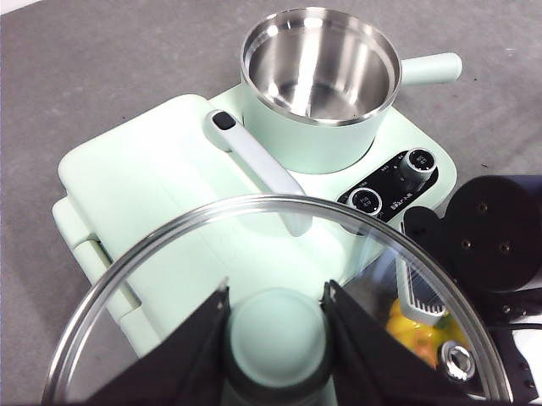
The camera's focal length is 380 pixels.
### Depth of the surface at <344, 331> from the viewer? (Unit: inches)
Approx. 4 inches.

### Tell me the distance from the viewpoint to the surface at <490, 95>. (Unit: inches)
Approx. 22 inches.

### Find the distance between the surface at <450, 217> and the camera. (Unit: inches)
Approx. 9 inches.

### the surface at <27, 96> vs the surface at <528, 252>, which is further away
The surface at <27, 96>.

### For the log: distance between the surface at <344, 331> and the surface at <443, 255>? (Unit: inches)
Approx. 7 inches.

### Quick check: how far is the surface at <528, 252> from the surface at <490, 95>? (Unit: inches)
Approx. 18 inches.

